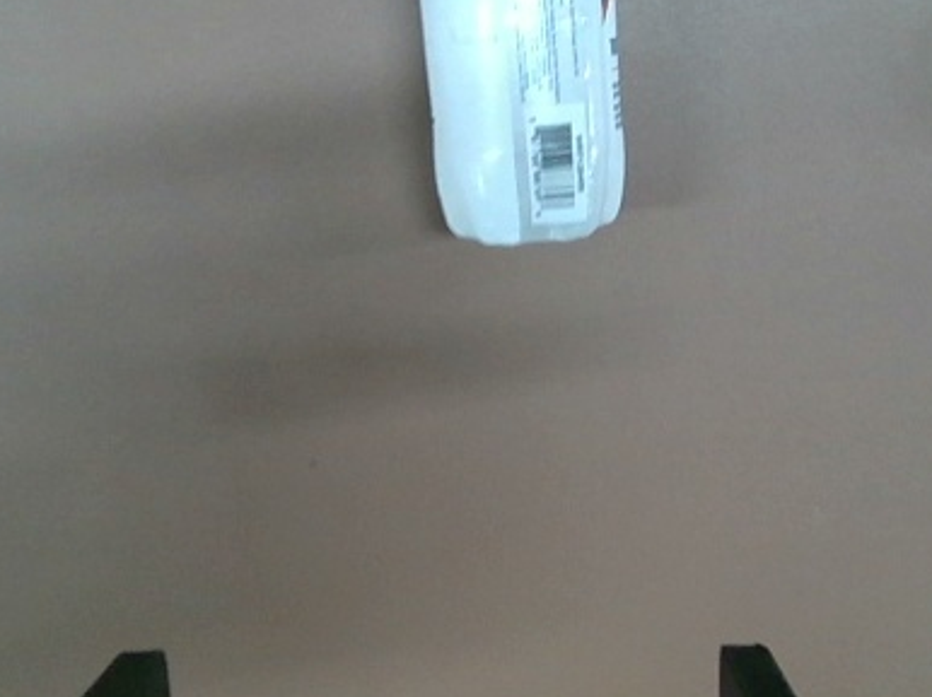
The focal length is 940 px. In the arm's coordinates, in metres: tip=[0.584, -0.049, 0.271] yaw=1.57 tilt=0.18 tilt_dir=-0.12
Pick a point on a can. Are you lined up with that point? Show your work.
Can: at (522, 30)
Spot straight below the gripper: (490, 275)
Error right in the picture: about 0.015 m
Error up in the picture: about 0.107 m
Picture right, in the arm's axes = (cos(yaw), sin(yaw)) = (cos(1.57), sin(1.57)) = (0.001, 1.000)
Picture up, in the arm's axes = (-sin(yaw), cos(yaw)) = (-1.000, 0.001)
Move = error right * picture right + error up * picture up = 0.015 * (0.001, 1.000) + 0.107 * (-1.000, 0.001) = (-0.107, 0.015) m
Goal = tip + move = (0.584, -0.049) + (-0.107, 0.015) = (0.477, -0.034) m
Distance to move = sqrt((-0.107)^2 + 0.015^2) = 0.108 m
Lined up (within 0.02 m)? 0.108 >= 0.02, so no
